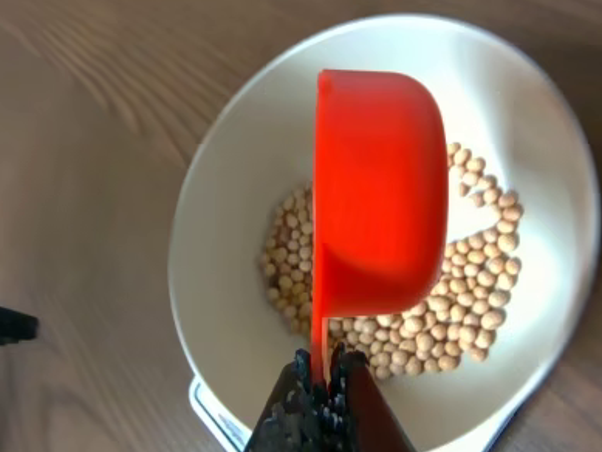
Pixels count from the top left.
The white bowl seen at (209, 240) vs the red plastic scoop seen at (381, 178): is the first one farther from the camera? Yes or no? yes
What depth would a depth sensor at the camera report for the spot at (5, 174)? about 528 mm
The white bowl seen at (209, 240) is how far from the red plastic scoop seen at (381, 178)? about 152 mm
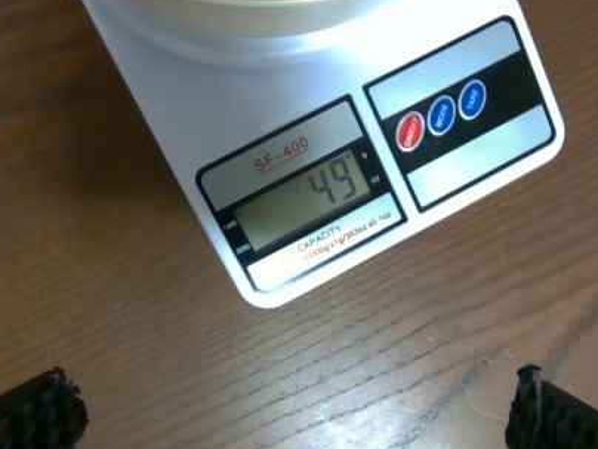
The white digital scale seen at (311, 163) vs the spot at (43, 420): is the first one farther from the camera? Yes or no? yes
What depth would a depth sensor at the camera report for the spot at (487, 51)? about 189 mm
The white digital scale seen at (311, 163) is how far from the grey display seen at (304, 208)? about 17 mm
